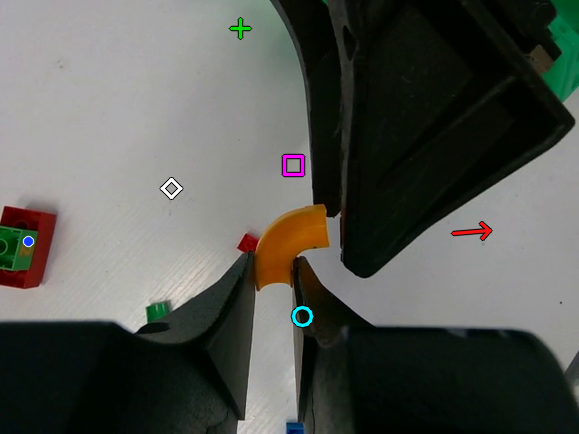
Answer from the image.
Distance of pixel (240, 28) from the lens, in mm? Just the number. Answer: 339
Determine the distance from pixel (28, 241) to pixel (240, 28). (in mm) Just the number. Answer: 264
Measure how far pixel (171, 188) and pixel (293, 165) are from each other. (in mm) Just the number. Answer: 114
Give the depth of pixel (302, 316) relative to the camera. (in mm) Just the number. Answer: 87
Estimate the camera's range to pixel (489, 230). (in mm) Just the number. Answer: 342
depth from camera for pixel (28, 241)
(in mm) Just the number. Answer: 276
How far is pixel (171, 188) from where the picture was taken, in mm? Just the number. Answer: 320
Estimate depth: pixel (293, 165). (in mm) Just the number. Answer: 332
